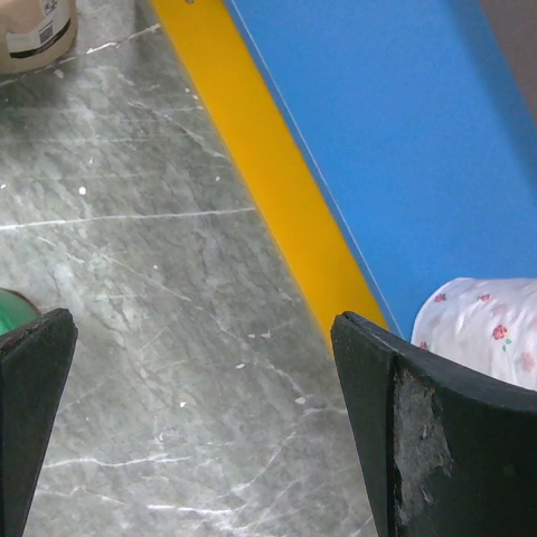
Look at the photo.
- Which way, right or left, is the wrong direction to pan the camera to centre the tan roll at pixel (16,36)?
- right
- Suppose a hand presses on the camera-view right side of the tan roll and shoves it sideways; will the tan roll go toward the gripper or away from the gripper?
- away from the gripper
